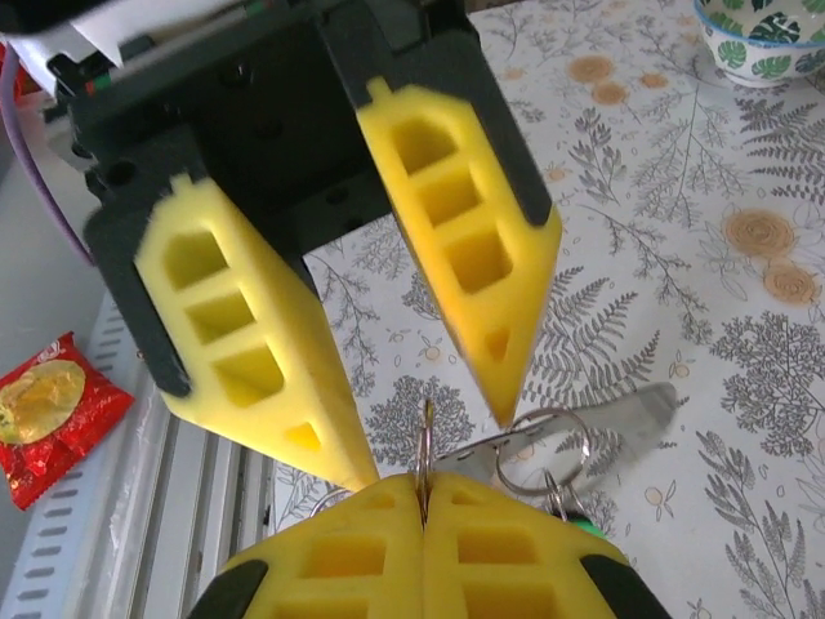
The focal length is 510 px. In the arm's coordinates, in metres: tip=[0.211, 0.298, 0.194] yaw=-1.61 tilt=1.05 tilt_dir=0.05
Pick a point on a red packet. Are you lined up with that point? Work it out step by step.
Red packet: pixel (61, 405)
Where the gripper would land if lowered straight down: (480, 596)
Gap right in the image ≈ -0.259 m
Gap up in the image ≈ 0.111 m
Image right, in the arm's axes = (cos(yaw), sin(yaw)) = (cos(-1.61), sin(-1.61)) = (-0.039, -0.999)
Image up, in the arm's axes = (-sin(yaw), cos(yaw)) = (0.999, -0.039)
Move = gap right · image right + gap up · image up = -0.259 · (-0.039, -0.999) + 0.111 · (0.999, -0.039) = (0.121, 0.254) m
New position = tip + move = (0.211, 0.298) + (0.121, 0.254) = (0.332, 0.552) m
Distance to move = √(0.121² + 0.254²) = 0.281 m
Lined up (within 0.02 m)? 0.281 ≥ 0.02, so no
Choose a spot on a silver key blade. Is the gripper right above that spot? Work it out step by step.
Silver key blade: pixel (640, 415)
Where the gripper would land if lowered straight down: (480, 596)
Gap right in the image ≈ 0.094 m
Gap up in the image ≈ 0.083 m
Image right, in the arm's axes = (cos(yaw), sin(yaw)) = (cos(-1.61), sin(-1.61)) = (-0.039, -0.999)
Image up, in the arm's axes = (-sin(yaw), cos(yaw)) = (0.999, -0.039)
Move = gap right · image right + gap up · image up = 0.094 · (-0.039, -0.999) + 0.083 · (0.999, -0.039) = (0.079, -0.097) m
New position = tip + move = (0.211, 0.298) + (0.079, -0.097) = (0.290, 0.201) m
Distance to move = √(0.079² + (-0.097)²) = 0.125 m
Lined up (within 0.02 m)? 0.125 ≥ 0.02, so no
